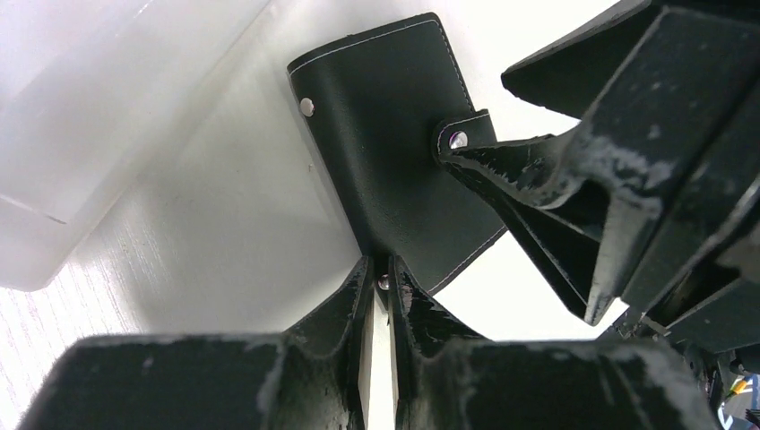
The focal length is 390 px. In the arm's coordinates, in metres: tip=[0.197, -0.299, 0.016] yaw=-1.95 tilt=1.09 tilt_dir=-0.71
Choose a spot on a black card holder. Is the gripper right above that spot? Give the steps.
Black card holder: pixel (381, 82)
Where the gripper would land: (367, 264)
Offset right in the picture ≈ -0.002 m
Offset up in the picture ≈ 0.070 m
Picture right, in the arm's axes = (cos(yaw), sin(yaw)) = (cos(-1.95), sin(-1.95)) = (-0.370, -0.929)
Picture up, in the arm's axes = (-sin(yaw), cos(yaw)) = (0.929, -0.370)
Move = offset right * picture right + offset up * picture up = -0.002 * (-0.370, -0.929) + 0.070 * (0.929, -0.370) = (0.066, -0.024) m
New position = tip + move = (0.197, -0.299) + (0.066, -0.024) = (0.263, -0.323) m
Distance to move = sqrt(0.066^2 + (-0.024)^2) = 0.070 m
Lined up (within 0.02 m)? 0.070 >= 0.02, so no
